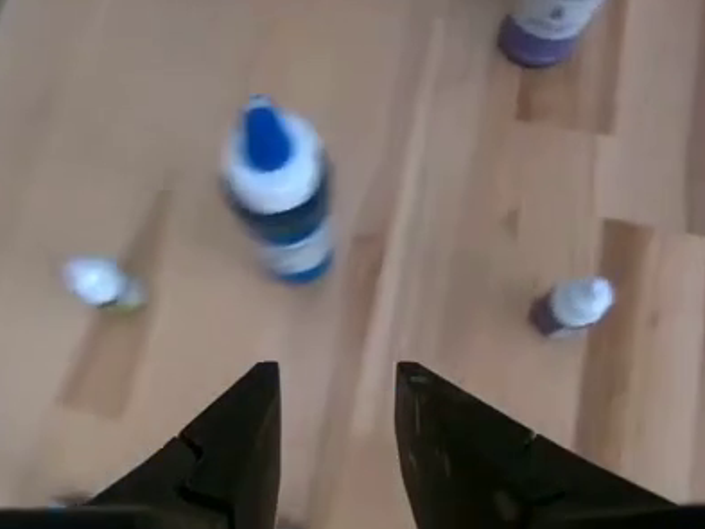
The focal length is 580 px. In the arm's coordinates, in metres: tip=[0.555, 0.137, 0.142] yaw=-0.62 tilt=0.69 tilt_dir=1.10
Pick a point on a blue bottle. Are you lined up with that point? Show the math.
Blue bottle: at (282, 214)
Spot straight below the gripper: (356, 434)
Offset right in the picture ≈ -0.019 m
Offset up in the picture ≈ 0.059 m
Picture right, in the arm's axes = (cos(yaw), sin(yaw)) = (cos(-0.62), sin(-0.62)) = (0.814, -0.581)
Picture up, in the arm's axes = (-sin(yaw), cos(yaw)) = (0.581, 0.814)
Move = offset right * picture right + offset up * picture up = -0.019 * (0.814, -0.581) + 0.059 * (0.581, 0.814) = (0.019, 0.059) m
New position = tip + move = (0.555, 0.137) + (0.019, 0.059) = (0.574, 0.196) m
Length of the move = sqrt(0.019^2 + 0.059^2) = 0.062 m
Lined up (within 0.02 m)? 0.062 >= 0.02, so no
